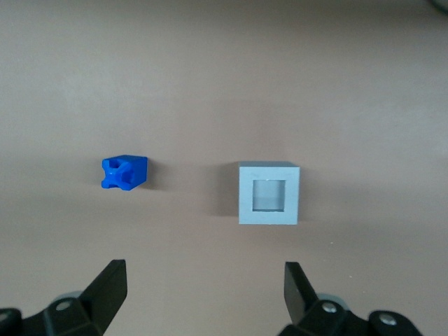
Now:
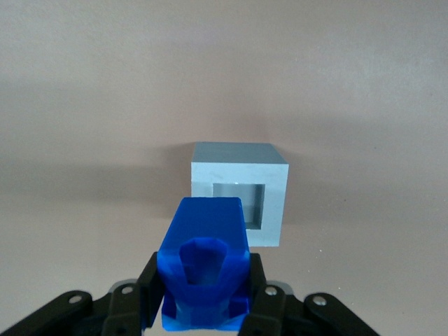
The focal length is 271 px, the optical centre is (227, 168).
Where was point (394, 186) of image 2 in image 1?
[381, 191]
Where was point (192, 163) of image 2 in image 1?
[240, 167]
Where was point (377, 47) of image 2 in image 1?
[354, 97]
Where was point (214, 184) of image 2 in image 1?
[253, 180]
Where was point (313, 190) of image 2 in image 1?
[321, 194]
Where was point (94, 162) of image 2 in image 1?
[172, 175]
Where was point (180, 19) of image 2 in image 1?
[230, 87]
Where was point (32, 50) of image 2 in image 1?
[143, 107]
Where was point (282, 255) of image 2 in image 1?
[302, 246]
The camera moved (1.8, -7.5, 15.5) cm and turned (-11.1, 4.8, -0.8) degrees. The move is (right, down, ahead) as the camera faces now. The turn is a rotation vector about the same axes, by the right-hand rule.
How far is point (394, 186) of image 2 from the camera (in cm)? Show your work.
Match in image 1: (381, 191)
Lens distortion: small
Corrected for the turn = (381, 191) rotated by (11.1, -4.8, 0.8) degrees = (352, 140)
Shift in y = 140 - 186 = -46 px
Pixels from centre = 140 - 168 = -28 px
Depth = (focal length * move down - pixels from centre * move ahead) / shift = (271 * (-7.5) - (-28) * 15.5) / (-46) = (-2032.5 - (-434)) / (-46) = -1598.5 / (-46) = 34.8 cm
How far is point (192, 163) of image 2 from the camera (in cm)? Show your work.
Match in image 1: (240, 167)
Lens distortion: small
Corrected for the turn = (240, 167) rotated by (11.1, -4.8, 0.8) degrees = (218, 114)
Shift in y = 114 - 163 = -49 px
Pixels from centre = 114 - 168 = -54 px
Depth = (focal length * move down - pixels from centre * move ahead) / shift = (271 * (-7.5) - (-54) * 15.5) / (-49) = (-2032.5 - (-837)) / (-49) = -1195.5 / (-49) = 24.4 cm
